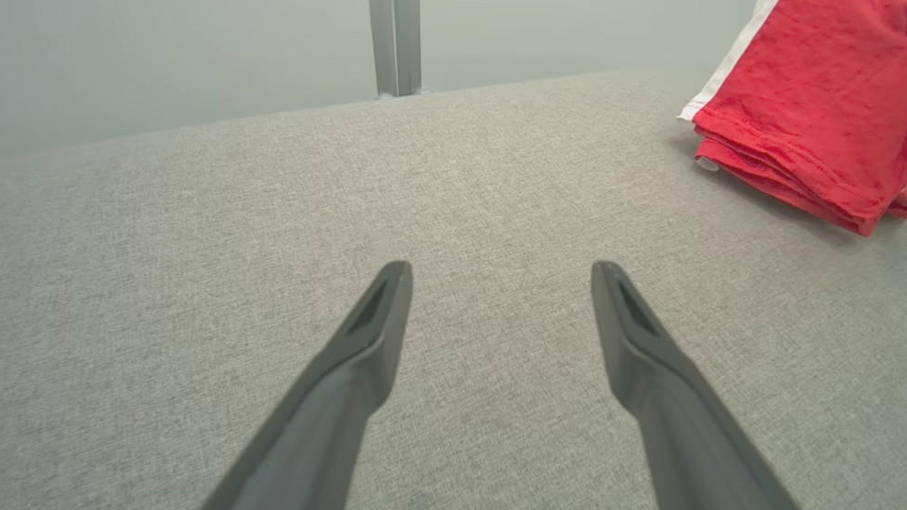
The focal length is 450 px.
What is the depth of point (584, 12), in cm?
78.4
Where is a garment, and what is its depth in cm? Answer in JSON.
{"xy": [855, 91], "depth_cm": 29.2}
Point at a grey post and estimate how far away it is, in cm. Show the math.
Position in the image: (385, 21)
Endpoints: (370, 15), (419, 15)
Size in pixels = 419 − 370 = 49 px
Real size ≈ 7.1 cm
Depth = focal length × real size ÷ size in pixels = 450 × 7.1 ÷ 49 = 65.2 cm
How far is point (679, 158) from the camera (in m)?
0.359
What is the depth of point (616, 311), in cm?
8.9
